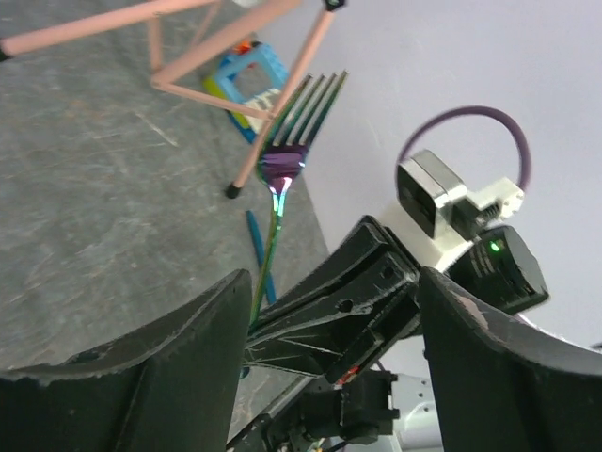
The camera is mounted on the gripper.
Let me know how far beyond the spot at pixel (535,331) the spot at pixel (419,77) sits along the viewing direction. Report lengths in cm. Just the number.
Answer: 68.6
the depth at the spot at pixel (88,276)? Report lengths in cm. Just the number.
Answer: 39.9
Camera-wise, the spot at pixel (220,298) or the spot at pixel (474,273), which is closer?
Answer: spot at pixel (220,298)
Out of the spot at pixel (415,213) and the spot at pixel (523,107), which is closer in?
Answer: spot at pixel (415,213)
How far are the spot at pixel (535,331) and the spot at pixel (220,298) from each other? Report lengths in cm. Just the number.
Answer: 7.9
